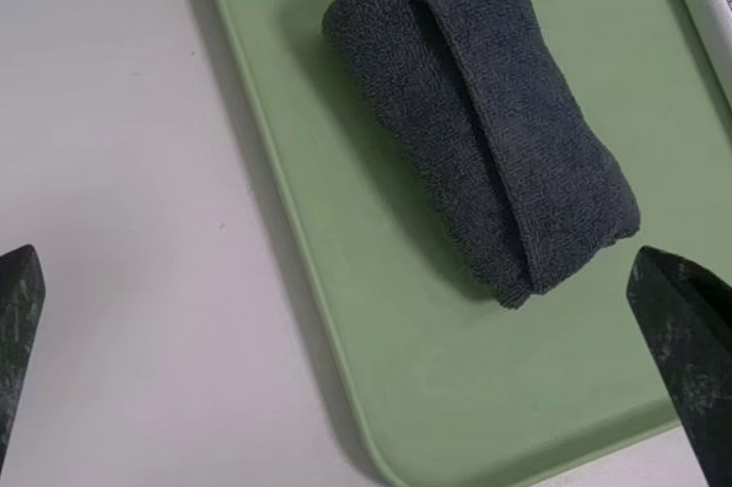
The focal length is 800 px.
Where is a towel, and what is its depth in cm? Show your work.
Position in the image: (483, 109)
Edges: (410, 161), (559, 69)
Apparent size = √((559 − 410)² + (161 − 69)²) = 175 px
Real size ≈ 5.7 cm
Distance = focal length × real size / apparent size = 800 × 5.7 / 175 = 26.1 cm
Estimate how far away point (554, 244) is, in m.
0.25
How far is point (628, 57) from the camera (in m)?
0.30
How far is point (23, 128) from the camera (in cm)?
27.0
